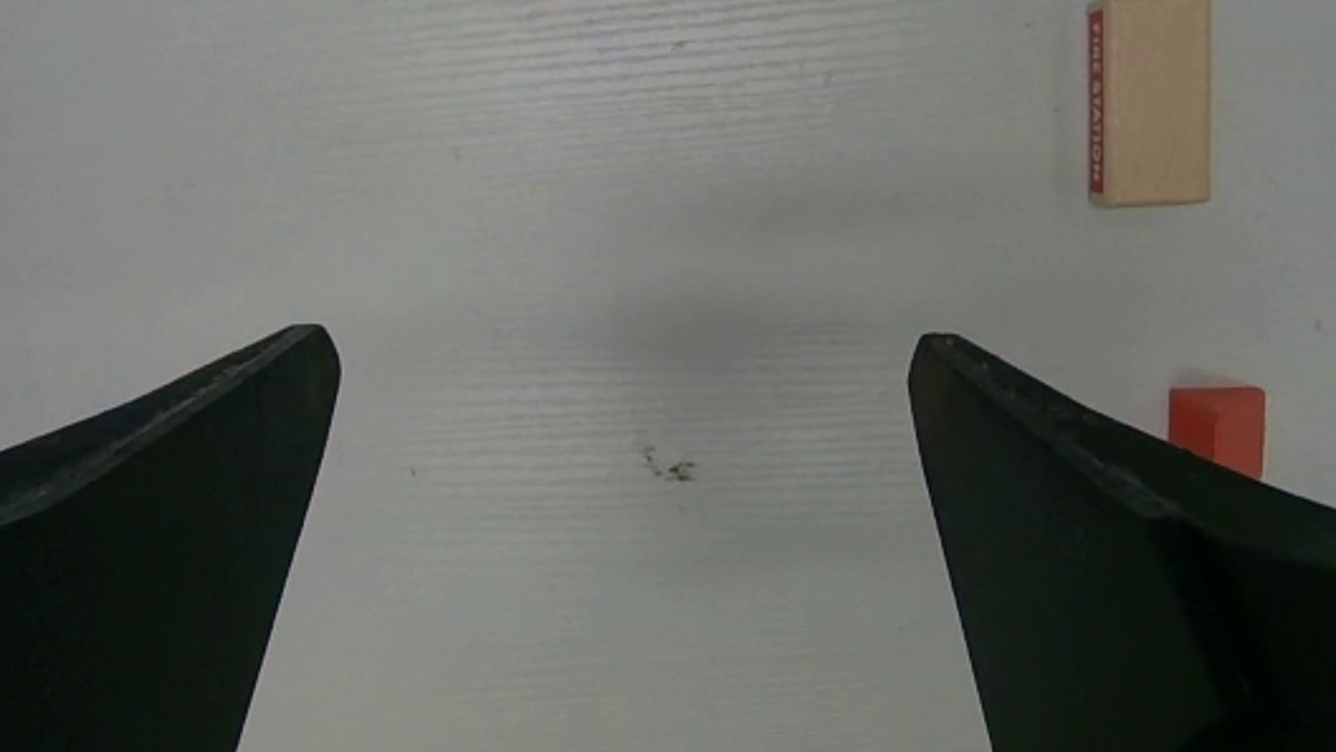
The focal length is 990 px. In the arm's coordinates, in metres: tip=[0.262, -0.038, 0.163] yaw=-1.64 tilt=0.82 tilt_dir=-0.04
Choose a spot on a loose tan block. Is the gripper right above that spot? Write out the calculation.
Loose tan block: at (1150, 97)
Where the gripper would land: (657, 263)
Offset right in the image ≈ 0.138 m
Offset up in the image ≈ 0.049 m
Image right, in the arm's axes = (cos(yaw), sin(yaw)) = (cos(-1.64), sin(-1.64)) = (-0.069, -0.998)
Image up, in the arm's axes = (-sin(yaw), cos(yaw)) = (0.998, -0.069)
Move = offset right · image right + offset up · image up = 0.138 · (-0.069, -0.998) + 0.049 · (0.998, -0.069) = (0.039, -0.141) m
Target = tip + move = (0.262, -0.038) + (0.039, -0.141) = (0.301, -0.179) m
Length of the move = √(0.039² + (-0.141)²) = 0.146 m
Lined up (within 0.02 m)? 0.146 ≥ 0.02, so no
